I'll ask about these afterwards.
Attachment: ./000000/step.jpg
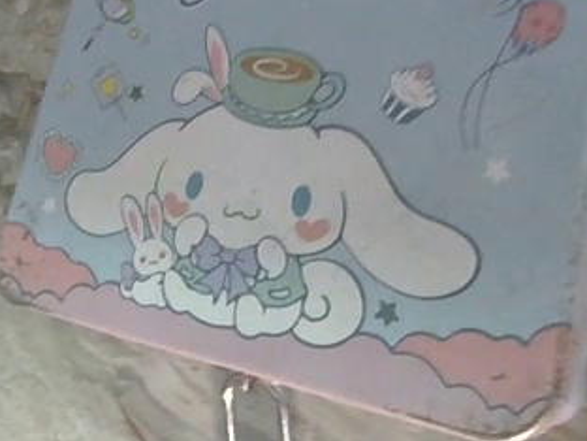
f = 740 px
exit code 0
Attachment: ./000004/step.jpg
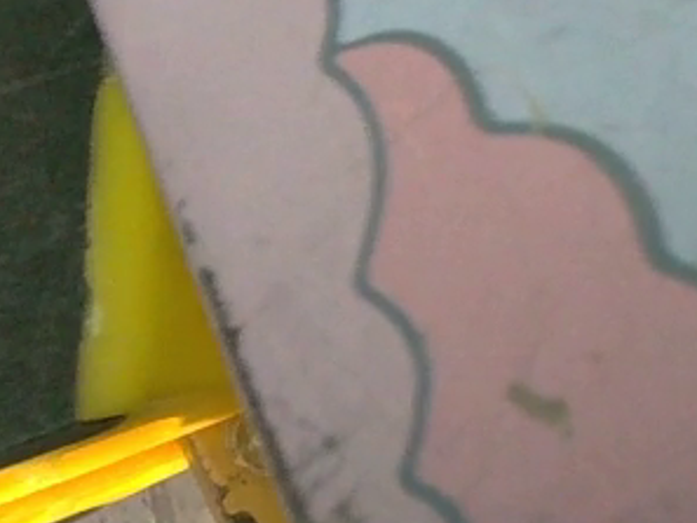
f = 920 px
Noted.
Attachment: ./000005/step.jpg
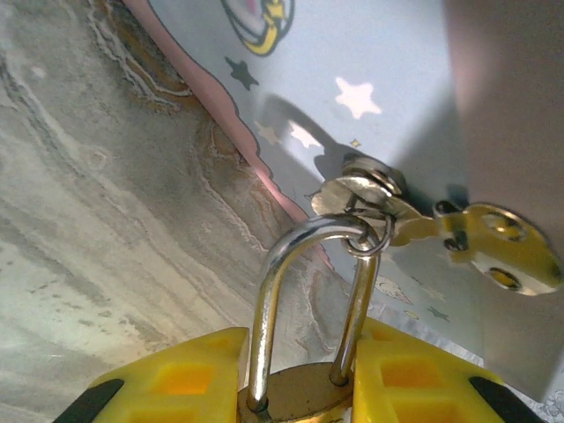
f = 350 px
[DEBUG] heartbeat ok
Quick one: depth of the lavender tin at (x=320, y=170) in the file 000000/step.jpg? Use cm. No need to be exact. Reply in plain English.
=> It's about 19 cm away.
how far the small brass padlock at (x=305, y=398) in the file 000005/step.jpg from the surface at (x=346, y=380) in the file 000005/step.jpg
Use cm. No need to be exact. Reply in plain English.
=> My estimate is 1 cm.
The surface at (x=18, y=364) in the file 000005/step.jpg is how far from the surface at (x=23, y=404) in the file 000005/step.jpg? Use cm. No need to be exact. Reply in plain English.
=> The distance is about 1 cm.
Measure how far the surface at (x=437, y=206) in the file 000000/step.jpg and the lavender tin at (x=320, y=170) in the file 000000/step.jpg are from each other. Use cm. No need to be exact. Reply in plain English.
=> Straight line: 3 cm.
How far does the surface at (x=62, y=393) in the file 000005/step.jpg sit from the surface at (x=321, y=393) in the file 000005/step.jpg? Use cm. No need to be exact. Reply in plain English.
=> ~6 cm
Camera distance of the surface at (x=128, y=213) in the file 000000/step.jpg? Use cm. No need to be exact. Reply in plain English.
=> Roughly 22 cm from the viewpoint.
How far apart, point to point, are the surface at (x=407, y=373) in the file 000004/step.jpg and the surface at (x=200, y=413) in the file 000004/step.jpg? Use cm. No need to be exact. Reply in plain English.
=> Roughly 3 cm.
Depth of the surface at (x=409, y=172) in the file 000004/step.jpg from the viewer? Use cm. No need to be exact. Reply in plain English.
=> Somewhere near 5 cm.
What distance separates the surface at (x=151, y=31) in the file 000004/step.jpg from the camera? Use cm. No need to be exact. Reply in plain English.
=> The camera is 6 cm from the surface at (x=151, y=31) in the file 000004/step.jpg.
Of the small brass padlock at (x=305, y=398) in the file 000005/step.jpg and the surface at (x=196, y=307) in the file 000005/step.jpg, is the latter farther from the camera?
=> yes
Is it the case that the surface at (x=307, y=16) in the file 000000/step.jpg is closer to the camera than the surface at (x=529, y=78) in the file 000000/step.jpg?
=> no
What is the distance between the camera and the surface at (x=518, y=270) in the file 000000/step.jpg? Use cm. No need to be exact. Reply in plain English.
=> Depth: 17 cm.
